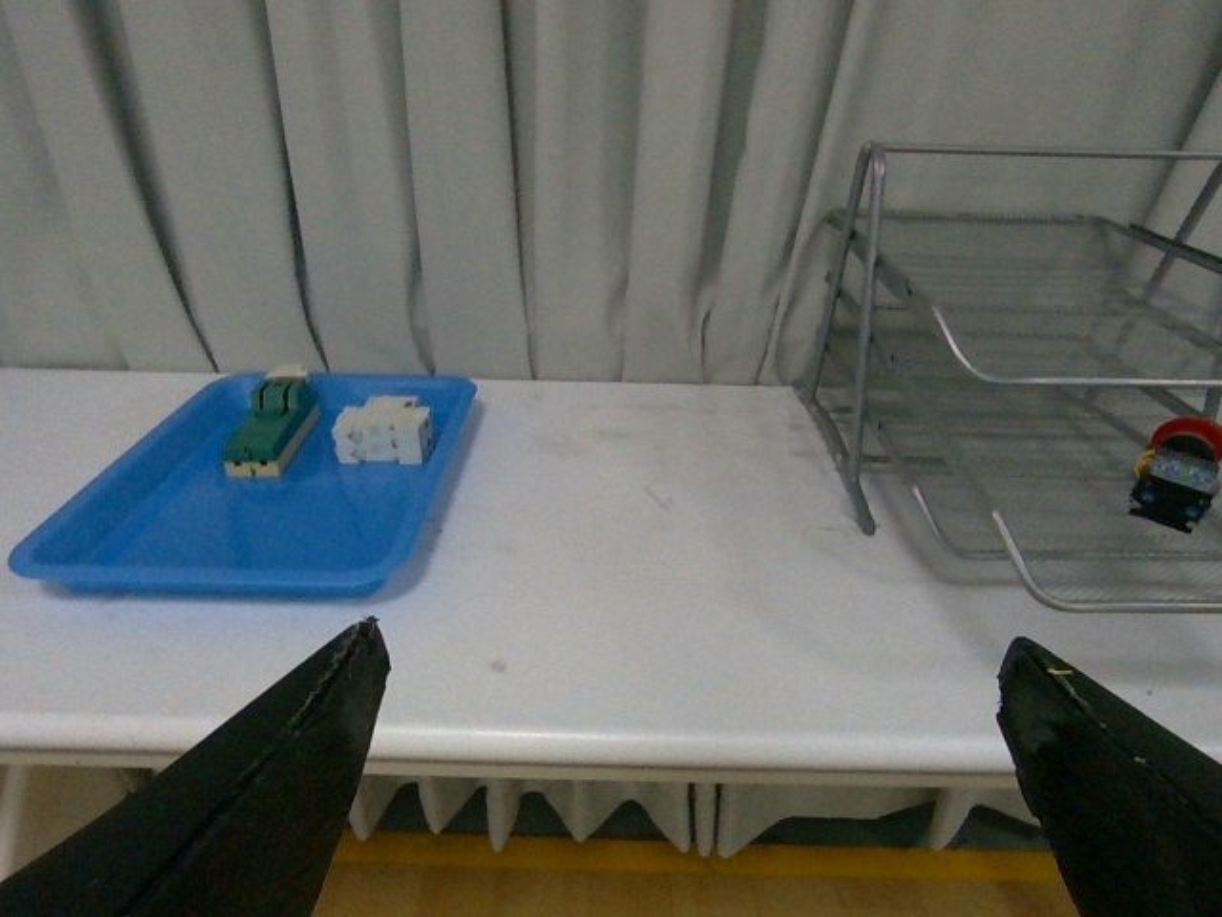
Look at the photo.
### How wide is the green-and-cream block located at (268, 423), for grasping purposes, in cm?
5.5 cm

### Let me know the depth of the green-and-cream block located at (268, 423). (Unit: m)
0.660 m

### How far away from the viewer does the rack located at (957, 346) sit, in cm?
46.0 cm

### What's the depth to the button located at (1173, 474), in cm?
42.7 cm

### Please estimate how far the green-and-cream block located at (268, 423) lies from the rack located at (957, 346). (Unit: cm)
54.6 cm

